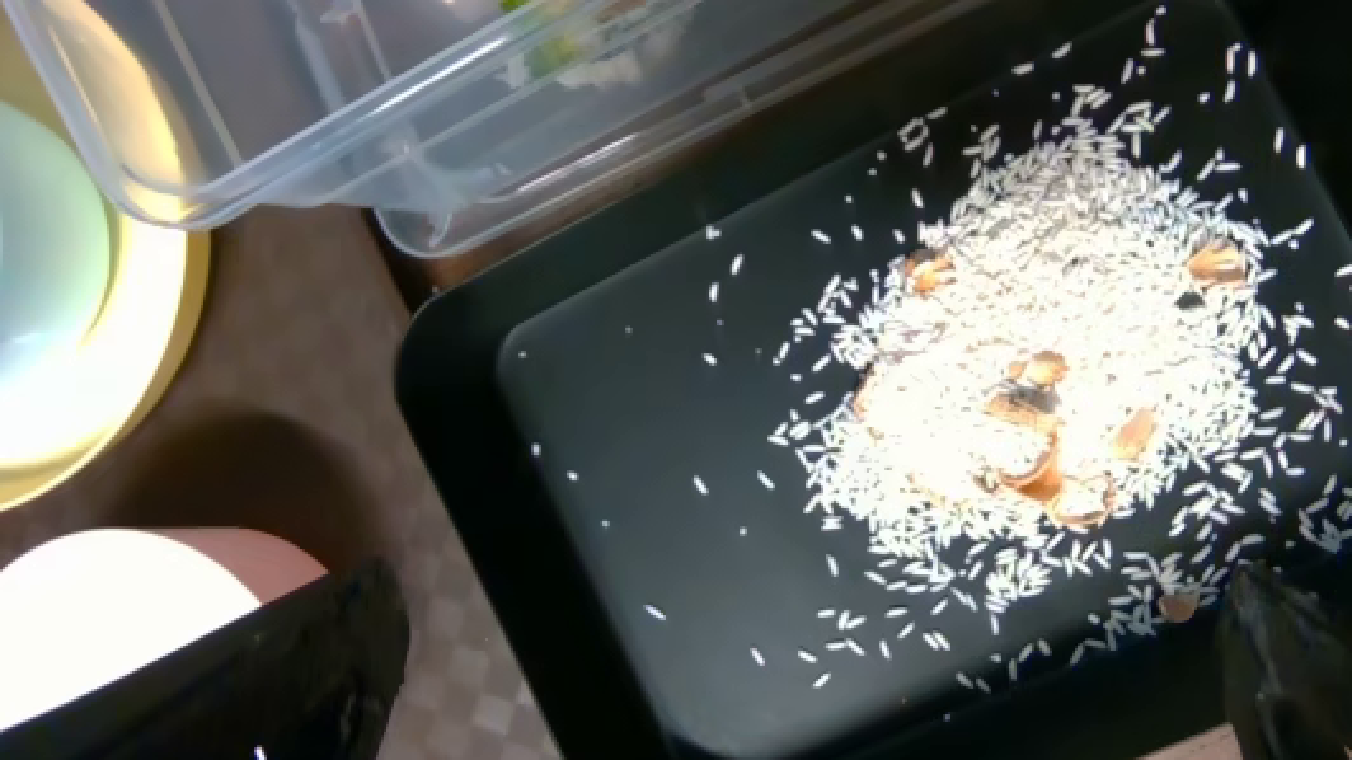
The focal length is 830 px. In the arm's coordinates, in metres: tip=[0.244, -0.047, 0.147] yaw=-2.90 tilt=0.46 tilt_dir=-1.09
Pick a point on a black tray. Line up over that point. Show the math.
Black tray: at (529, 369)
Where the gripper would land: (863, 457)
Gap right in the picture: about -0.107 m
Gap up in the picture: about 0.025 m
Picture right, in the arm's axes = (cos(yaw), sin(yaw)) = (cos(-2.90), sin(-2.90)) = (-0.971, -0.239)
Picture up, in the arm's axes = (-sin(yaw), cos(yaw)) = (0.239, -0.971)
Move = gap right * picture right + gap up * picture up = -0.107 * (-0.971, -0.239) + 0.025 * (0.239, -0.971) = (0.110, 0.001) m
Goal = tip + move = (0.244, -0.047) + (0.110, 0.001) = (0.354, -0.046) m
Length of the move = sqrt(0.110^2 + 0.001^2) = 0.110 m
Lined up already (within 0.02 m)? 0.110 >= 0.02, so no
